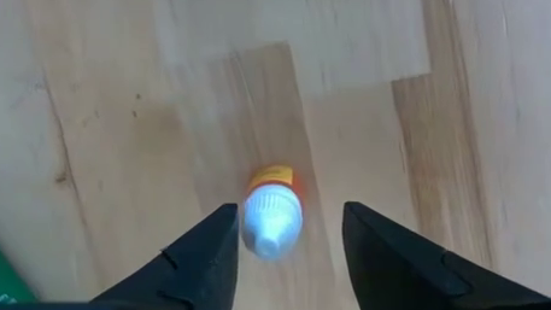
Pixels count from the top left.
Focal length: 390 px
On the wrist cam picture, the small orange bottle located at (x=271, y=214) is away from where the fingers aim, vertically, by 4 mm up.
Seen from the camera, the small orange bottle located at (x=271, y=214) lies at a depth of 105 mm.
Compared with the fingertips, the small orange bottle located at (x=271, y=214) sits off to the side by 8 mm left.
